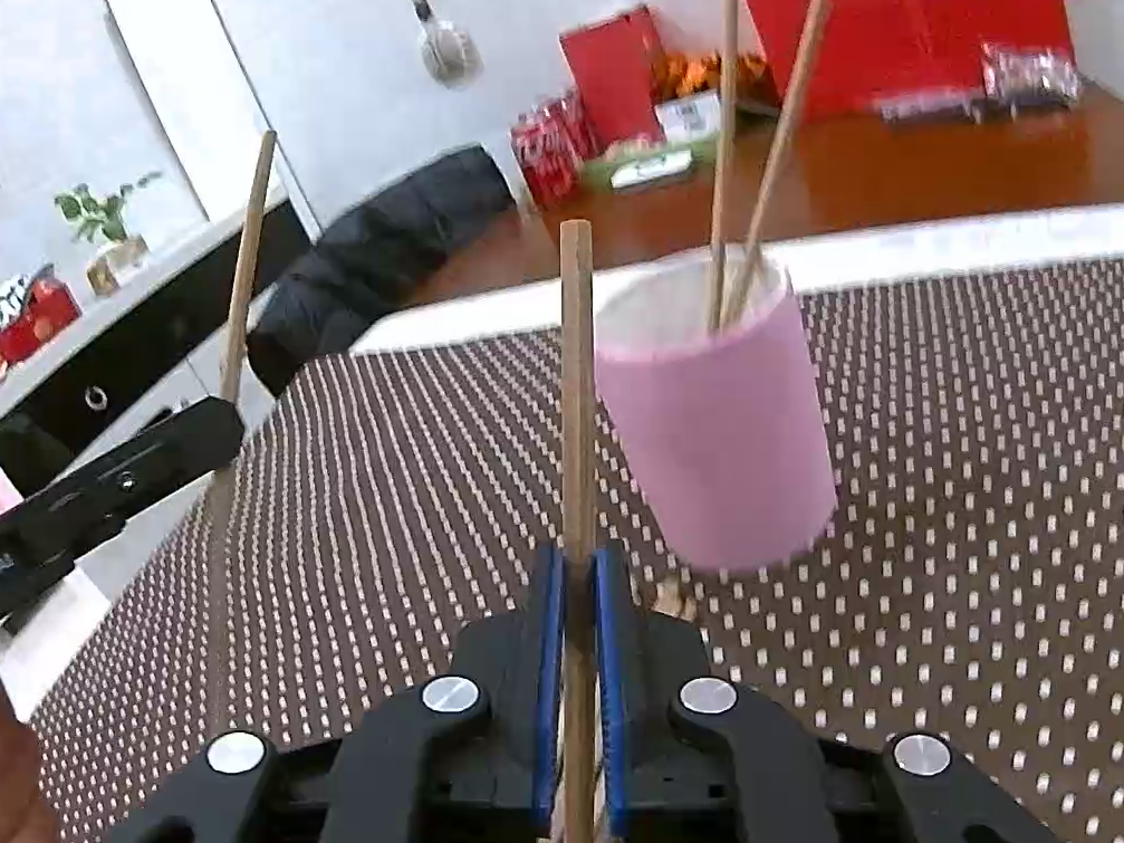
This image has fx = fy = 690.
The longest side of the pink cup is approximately 13.1 cm.
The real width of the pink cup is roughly 7.7 cm.
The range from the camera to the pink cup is 23.4 cm.
